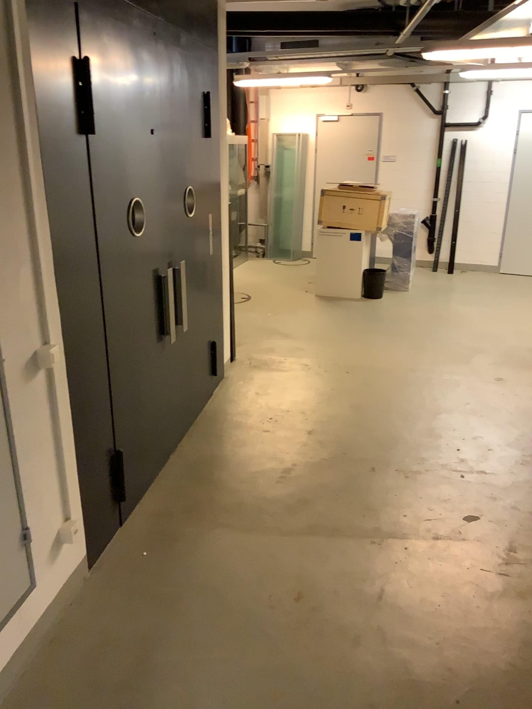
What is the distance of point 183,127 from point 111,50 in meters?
1.14

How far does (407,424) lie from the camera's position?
13.9 feet

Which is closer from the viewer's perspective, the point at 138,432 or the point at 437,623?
the point at 437,623

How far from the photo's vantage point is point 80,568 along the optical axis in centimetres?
267

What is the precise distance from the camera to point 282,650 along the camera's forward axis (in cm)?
233

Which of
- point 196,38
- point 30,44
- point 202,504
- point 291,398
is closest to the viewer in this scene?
point 30,44

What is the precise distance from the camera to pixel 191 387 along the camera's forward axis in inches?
168

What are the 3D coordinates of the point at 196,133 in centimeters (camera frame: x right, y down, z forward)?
(-45, -142, 391)

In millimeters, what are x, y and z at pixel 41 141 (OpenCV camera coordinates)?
(-809, -745, 2143)

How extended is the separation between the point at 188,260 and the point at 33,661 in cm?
253

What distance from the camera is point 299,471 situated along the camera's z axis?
3629 millimetres

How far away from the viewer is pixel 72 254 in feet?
7.90

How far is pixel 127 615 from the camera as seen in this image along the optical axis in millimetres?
2496

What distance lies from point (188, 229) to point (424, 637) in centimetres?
275

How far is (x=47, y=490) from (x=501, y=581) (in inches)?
80.5

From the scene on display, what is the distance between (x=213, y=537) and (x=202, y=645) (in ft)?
2.24

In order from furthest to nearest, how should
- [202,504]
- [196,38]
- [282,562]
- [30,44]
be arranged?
[196,38], [202,504], [282,562], [30,44]

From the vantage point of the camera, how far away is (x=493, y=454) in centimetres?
382

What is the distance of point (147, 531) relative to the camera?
9.94ft

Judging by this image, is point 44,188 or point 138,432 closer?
point 44,188

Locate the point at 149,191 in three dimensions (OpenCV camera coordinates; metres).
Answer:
(-0.63, -0.85, 3.22)

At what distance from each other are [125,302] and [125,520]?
1152 millimetres

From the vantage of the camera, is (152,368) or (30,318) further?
(152,368)
